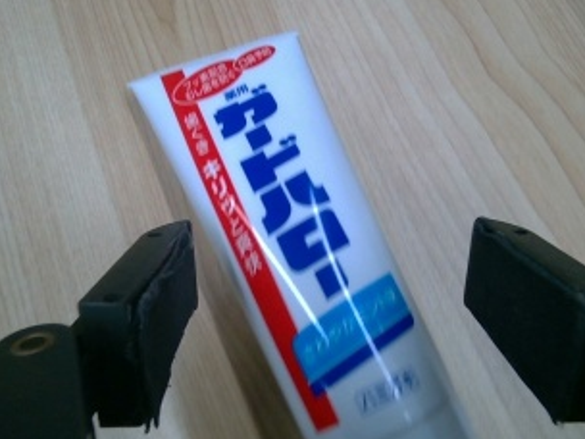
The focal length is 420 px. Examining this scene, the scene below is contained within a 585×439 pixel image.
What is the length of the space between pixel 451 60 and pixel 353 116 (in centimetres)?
4.7

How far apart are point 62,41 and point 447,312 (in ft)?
0.550

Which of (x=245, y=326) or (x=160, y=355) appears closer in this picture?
(x=160, y=355)

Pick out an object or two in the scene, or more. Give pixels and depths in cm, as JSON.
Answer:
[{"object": "tube", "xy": [274, 214], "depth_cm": 10.5}]

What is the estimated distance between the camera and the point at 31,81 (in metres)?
0.148

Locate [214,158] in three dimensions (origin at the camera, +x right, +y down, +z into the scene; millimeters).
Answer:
(-20, -16, 110)

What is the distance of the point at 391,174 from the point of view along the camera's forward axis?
14.9 cm

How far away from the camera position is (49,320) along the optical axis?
0.130 m

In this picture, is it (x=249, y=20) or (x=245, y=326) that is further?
(x=249, y=20)

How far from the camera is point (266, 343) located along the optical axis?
0.104m

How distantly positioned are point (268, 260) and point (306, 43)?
9.6 cm

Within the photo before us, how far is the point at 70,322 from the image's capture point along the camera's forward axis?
0.427 ft

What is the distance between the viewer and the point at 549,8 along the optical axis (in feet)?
0.557

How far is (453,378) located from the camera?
0.135 meters

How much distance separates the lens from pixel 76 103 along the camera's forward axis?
0.148 m

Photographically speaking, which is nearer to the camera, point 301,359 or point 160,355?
point 160,355

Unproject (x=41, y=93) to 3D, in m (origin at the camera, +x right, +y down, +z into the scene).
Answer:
(-0.089, -0.045, 0.148)

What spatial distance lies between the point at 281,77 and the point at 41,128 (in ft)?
0.294
